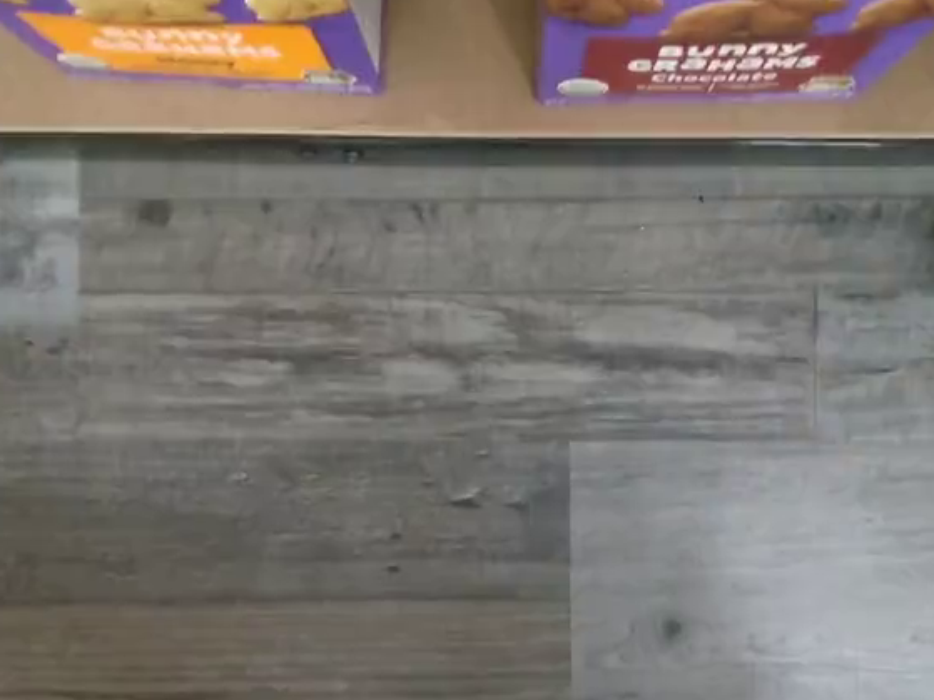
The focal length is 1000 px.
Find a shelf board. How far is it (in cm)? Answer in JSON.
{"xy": [460, 40], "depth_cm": 44.3}
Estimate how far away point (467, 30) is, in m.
0.443
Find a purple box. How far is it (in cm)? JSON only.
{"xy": [619, 44], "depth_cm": 36.4}
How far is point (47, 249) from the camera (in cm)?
51.2
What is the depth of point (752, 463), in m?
0.512
